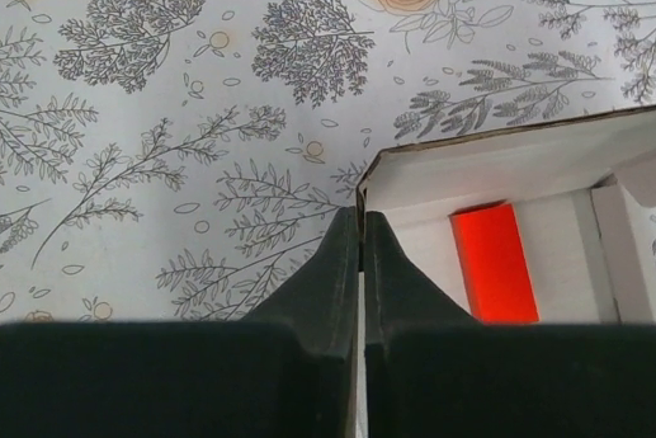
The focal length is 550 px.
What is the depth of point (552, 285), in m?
0.249
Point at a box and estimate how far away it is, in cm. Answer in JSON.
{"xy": [583, 246], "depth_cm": 25.3}
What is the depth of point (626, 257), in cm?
24.7
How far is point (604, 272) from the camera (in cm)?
25.2
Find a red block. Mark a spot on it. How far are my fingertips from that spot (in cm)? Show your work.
Where the fingertips would meet: pixel (366, 223), depth ≈ 14.9 cm
Red block: pixel (485, 225), depth ≈ 23.5 cm
Ahead = object depth - fingertip depth = 23.5 - 14.9 = 8.6 cm
Right of the fingertips ≈ 5.0 cm
Down from the fingertips ≈ 1.2 cm
Total distance = sqrt(ahead^2 + right^2 + down^2) = sqrt(8.6^2 + 5.0^2 + 1.2^2) = 10.0 cm
